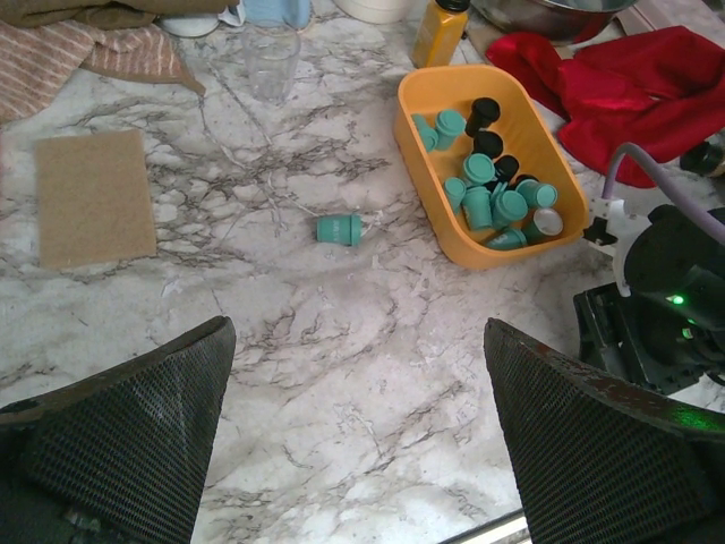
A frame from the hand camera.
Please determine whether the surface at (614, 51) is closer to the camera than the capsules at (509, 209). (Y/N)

N.

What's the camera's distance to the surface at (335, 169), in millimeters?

506 millimeters.

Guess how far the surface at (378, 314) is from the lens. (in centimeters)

44.5 centimeters.

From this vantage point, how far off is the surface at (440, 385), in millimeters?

427 millimeters.

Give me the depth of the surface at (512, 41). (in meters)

0.609 meters.

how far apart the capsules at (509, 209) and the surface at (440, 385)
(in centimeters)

20.0 centimeters.

